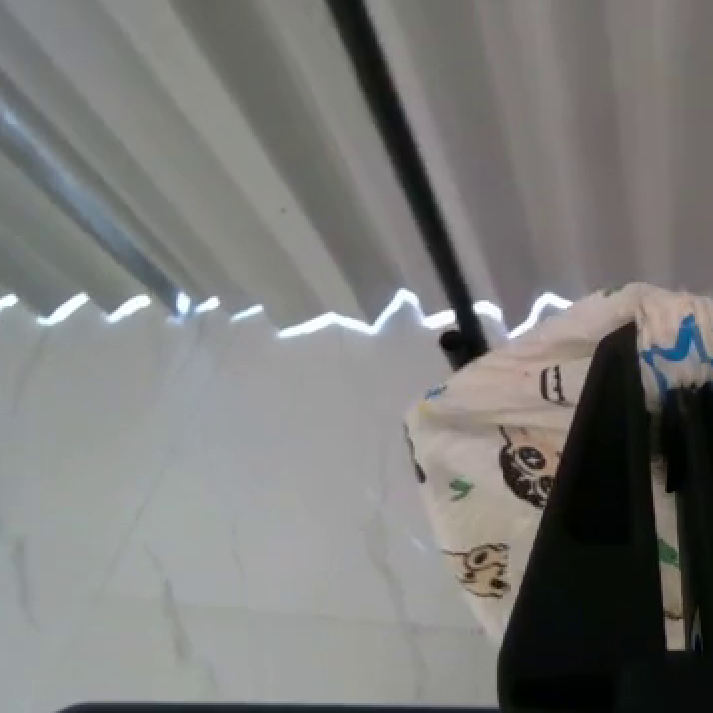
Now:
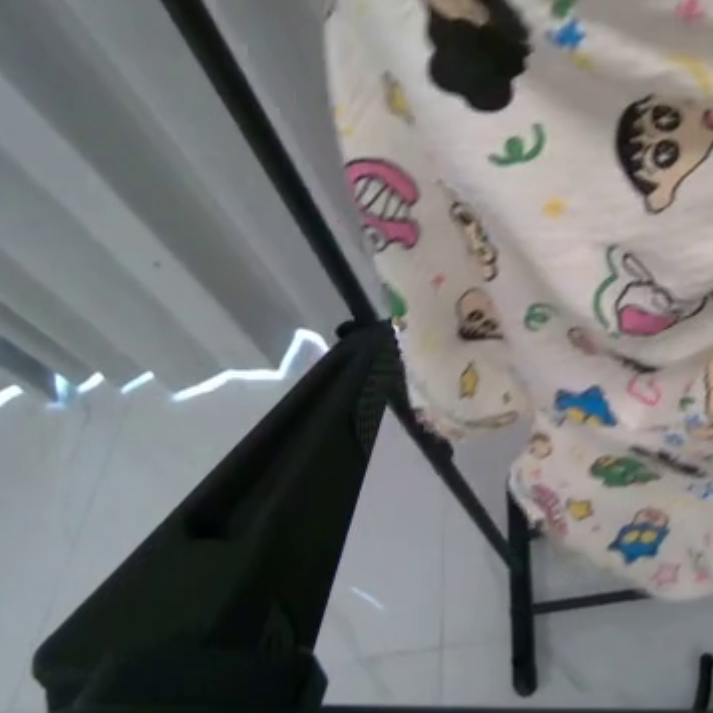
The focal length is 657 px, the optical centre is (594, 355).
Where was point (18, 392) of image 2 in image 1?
[147, 302]
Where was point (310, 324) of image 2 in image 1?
[411, 286]
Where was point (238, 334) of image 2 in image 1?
[343, 284]
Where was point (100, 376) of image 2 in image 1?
[216, 300]
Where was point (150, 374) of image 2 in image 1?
[260, 307]
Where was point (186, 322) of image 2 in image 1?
[300, 266]
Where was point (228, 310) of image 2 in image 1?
[340, 262]
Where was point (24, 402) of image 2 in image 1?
[150, 312]
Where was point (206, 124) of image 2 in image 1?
[350, 85]
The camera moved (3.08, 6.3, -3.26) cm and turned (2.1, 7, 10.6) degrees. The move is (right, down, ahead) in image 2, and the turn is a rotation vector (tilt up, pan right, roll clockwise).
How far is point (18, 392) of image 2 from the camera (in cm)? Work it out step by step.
Same point in image 1: (147, 302)
Lens distortion: too large to triangulate
Depth by eye ≈ 150.3 cm
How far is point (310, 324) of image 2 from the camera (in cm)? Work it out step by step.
Same point in image 1: (411, 286)
Lens distortion: small
Corrected for the turn = (411, 286) rotated by (-2.1, -7, -10.6) degrees = (314, 352)
Shift in y = 352 − 324 = 28 px
Pixels from centre = 352 − 355 = -3 px
Depth = (focal length × move down − pixels from centre × move ahead) ÷ shift = (657 × 6.3 − (-3) × (-3.26)) ÷ 28 = (4139.1 − 9.78) ÷ 28 = 4129.32 ÷ 28 = 147.5 cm
